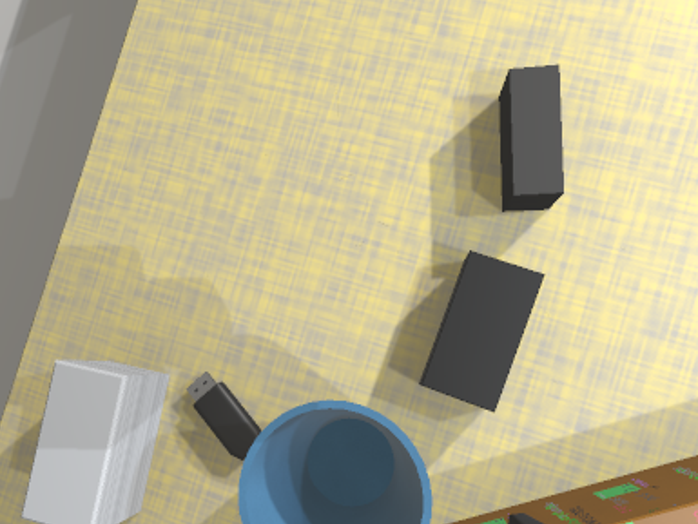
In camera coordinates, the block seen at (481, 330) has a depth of 0.263 m.
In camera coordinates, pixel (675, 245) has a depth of 0.289 m.
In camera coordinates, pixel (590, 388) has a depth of 0.280 m.
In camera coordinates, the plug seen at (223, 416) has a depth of 0.281 m.
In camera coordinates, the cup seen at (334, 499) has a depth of 0.275 m.
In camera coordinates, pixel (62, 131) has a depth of 0.775 m.
